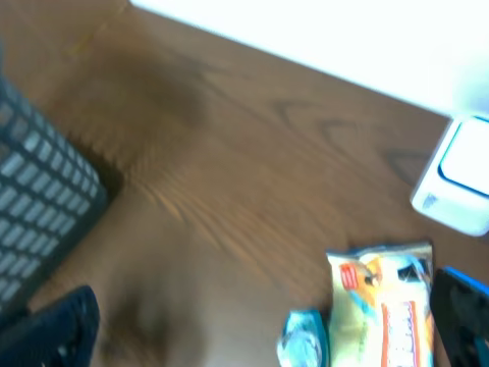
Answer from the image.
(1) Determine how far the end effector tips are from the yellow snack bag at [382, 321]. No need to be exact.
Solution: 328 millimetres.
